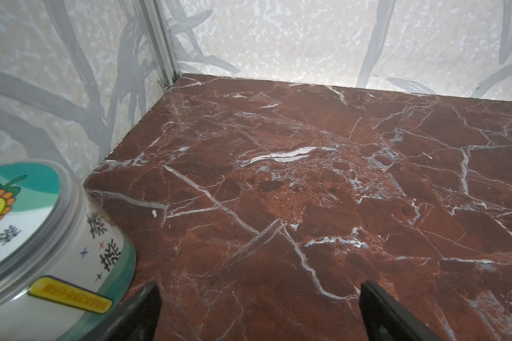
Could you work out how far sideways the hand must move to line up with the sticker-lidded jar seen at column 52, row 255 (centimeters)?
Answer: 10.7 cm left
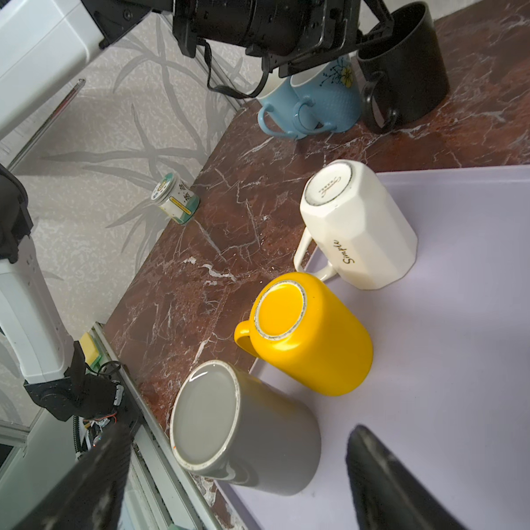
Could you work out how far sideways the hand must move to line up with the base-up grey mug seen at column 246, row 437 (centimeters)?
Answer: 1.1 cm right
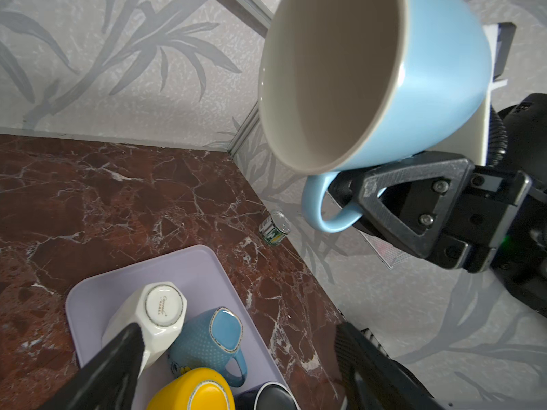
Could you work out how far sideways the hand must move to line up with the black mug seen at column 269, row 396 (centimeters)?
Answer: 4.0 cm right
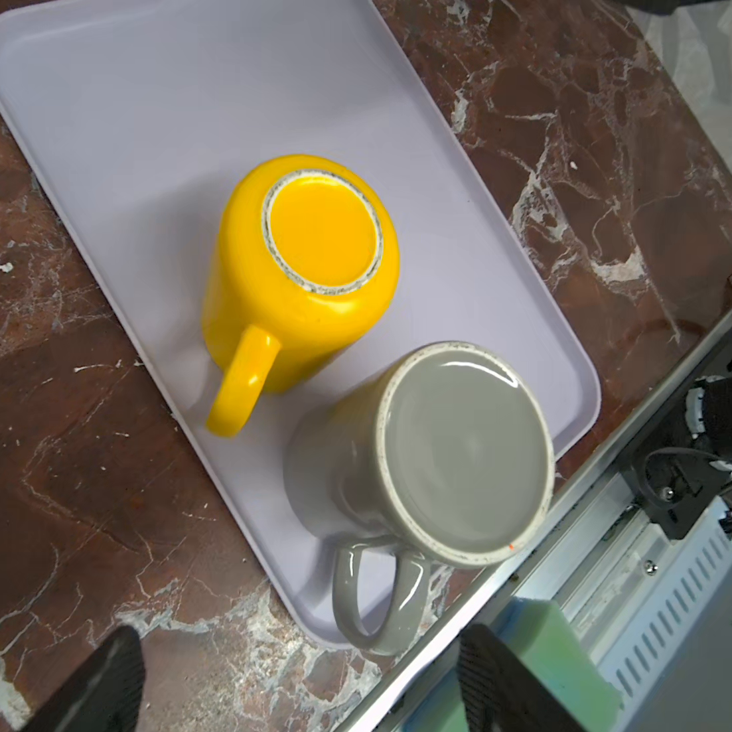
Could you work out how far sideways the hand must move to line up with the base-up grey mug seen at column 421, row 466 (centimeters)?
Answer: 4.3 cm right
